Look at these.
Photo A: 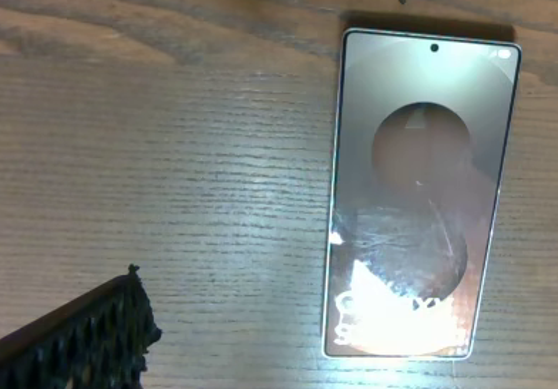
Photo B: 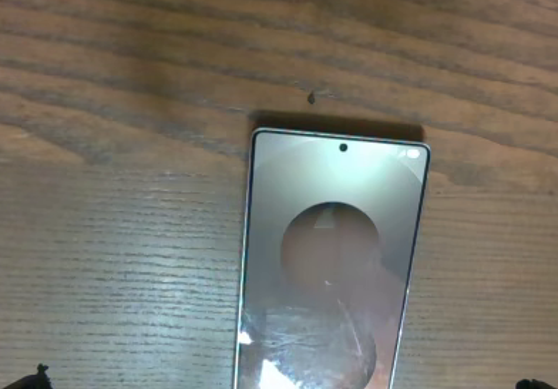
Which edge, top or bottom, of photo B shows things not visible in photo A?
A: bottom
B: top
B
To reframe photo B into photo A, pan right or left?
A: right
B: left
B
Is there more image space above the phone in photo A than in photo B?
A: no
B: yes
A
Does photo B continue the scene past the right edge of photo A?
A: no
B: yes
B
